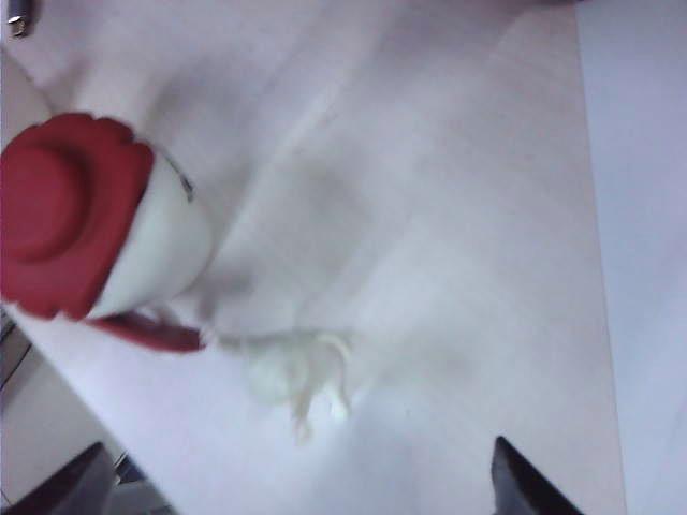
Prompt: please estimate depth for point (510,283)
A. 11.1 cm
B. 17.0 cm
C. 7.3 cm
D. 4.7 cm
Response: B. 17.0 cm

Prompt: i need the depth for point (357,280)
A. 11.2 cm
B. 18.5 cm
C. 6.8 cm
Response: B. 18.5 cm

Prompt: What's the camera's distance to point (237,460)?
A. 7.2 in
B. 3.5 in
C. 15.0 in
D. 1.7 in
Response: A. 7.2 in

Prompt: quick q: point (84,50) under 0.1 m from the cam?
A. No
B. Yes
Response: A. No

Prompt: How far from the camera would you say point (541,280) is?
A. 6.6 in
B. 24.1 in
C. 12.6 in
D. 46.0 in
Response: A. 6.6 in

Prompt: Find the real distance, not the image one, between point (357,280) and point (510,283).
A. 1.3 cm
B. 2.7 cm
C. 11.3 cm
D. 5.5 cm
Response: D. 5.5 cm

